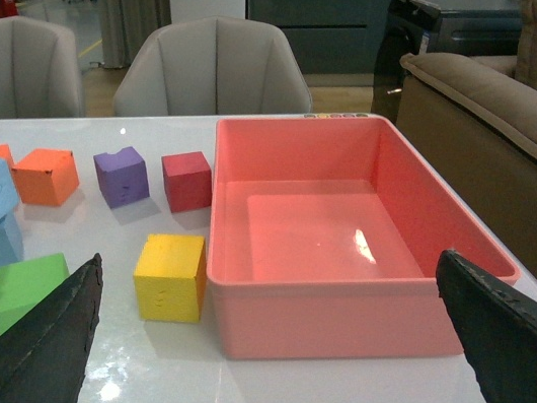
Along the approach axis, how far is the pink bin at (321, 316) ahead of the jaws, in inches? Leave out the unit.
6.0
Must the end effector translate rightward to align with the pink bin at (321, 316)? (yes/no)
Yes
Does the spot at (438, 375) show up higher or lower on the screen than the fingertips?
Lower
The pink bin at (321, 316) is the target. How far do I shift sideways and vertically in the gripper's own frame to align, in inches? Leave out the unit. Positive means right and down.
2.9, 7.8
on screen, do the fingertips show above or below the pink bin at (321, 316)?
Above
